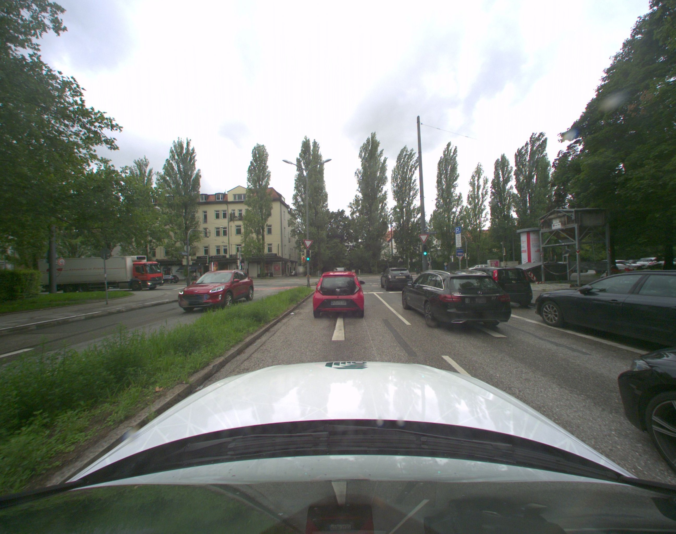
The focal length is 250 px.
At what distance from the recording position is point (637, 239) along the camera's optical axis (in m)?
23.0

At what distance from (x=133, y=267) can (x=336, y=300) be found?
28456 mm

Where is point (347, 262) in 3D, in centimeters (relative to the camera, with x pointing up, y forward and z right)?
(58, 5977, 107)

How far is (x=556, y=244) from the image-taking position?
1490cm

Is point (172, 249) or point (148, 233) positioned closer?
point (148, 233)

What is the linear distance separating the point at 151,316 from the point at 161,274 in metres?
22.8

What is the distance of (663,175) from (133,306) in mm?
25362

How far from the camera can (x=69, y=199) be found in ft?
40.1

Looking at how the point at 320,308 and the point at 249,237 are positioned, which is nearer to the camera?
the point at 320,308

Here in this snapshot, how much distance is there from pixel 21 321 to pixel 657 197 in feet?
84.6

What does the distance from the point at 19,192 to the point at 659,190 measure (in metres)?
28.5

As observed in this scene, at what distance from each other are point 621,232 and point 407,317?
25299 millimetres

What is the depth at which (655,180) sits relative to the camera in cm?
1198

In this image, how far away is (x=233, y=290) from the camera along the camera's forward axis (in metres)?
11.3

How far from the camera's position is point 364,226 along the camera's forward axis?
50.2 m

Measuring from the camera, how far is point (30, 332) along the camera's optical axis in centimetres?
778

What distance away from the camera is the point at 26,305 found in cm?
1211

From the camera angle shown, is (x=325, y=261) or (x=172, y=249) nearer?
(x=172, y=249)

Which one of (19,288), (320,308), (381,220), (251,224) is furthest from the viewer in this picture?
(251,224)

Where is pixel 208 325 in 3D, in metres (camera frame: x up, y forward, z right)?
(-1.30, 5.62, -2.98)

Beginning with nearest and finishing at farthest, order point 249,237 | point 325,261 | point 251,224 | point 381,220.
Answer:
point 381,220 → point 251,224 → point 249,237 → point 325,261

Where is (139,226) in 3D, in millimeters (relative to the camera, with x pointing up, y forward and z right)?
(2225, 14552, -11710)

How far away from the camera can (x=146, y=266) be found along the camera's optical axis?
26.3 meters
